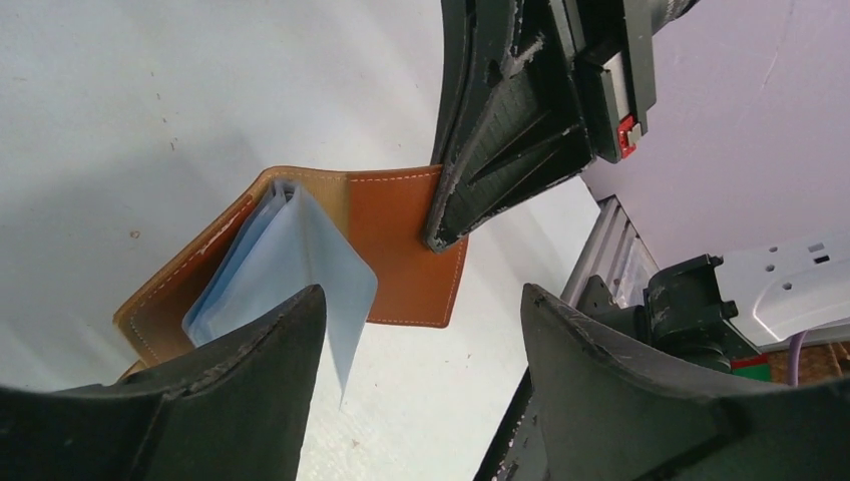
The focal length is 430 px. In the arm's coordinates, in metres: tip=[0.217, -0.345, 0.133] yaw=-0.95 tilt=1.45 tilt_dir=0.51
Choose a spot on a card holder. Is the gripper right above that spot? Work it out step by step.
Card holder: at (376, 202)
Where the gripper would land: (343, 329)
Gap right in the picture ≈ -0.012 m (measured in the arm's xy plane; from this camera angle, the point appears right of the landing spot)
Gap up in the picture ≈ 0.040 m
Picture right, in the arm's axes = (cos(yaw), sin(yaw)) = (cos(-0.95), sin(-0.95)) = (0.582, -0.813)
Picture up, in the arm's axes = (-sin(yaw), cos(yaw)) = (0.813, 0.582)
Move = gap right × picture right + gap up × picture up = -0.012 × (0.582, -0.813) + 0.040 × (0.813, 0.582) = (0.026, 0.033) m
Target = tip + move = (0.217, -0.345) + (0.026, 0.033) = (0.243, -0.312) m
Distance to move = √(0.026² + 0.033²) = 0.042 m
Lined up (within 0.02 m)? 0.042 ≥ 0.02, so no
